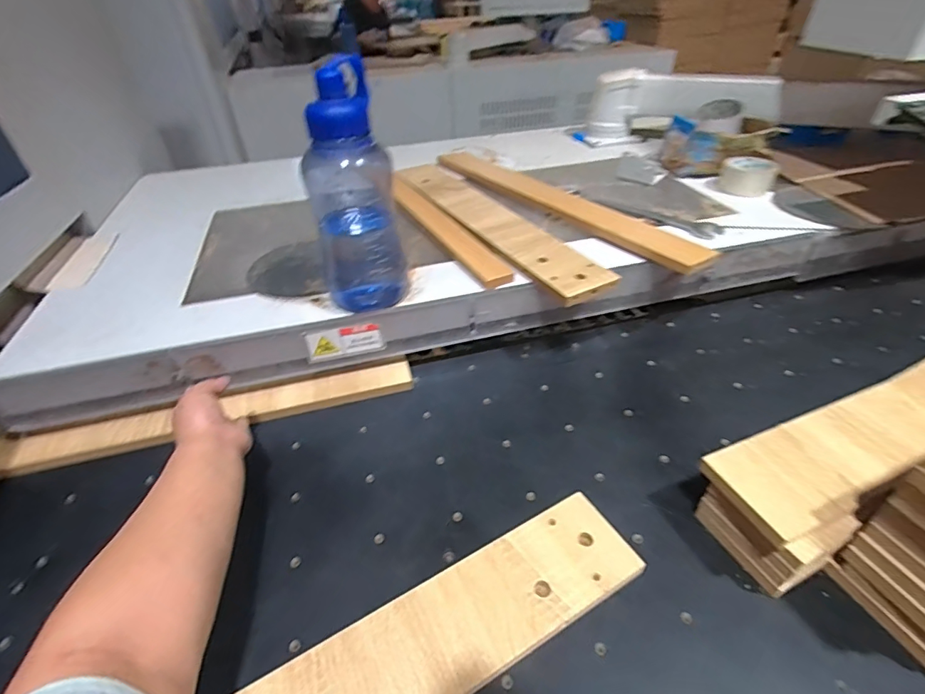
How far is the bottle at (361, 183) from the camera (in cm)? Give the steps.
Opposite edges: (322, 64), (379, 309)
Real size ~ 29.9 cm
Size in the image = sqrt((379 - 322)**2 + (309 - 64)**2) = 252 px
Focal length ~ 460 px
Distance from the camera = focal length * real size / size in the image = 460 * 29.9 / 252 = 54.6 cm
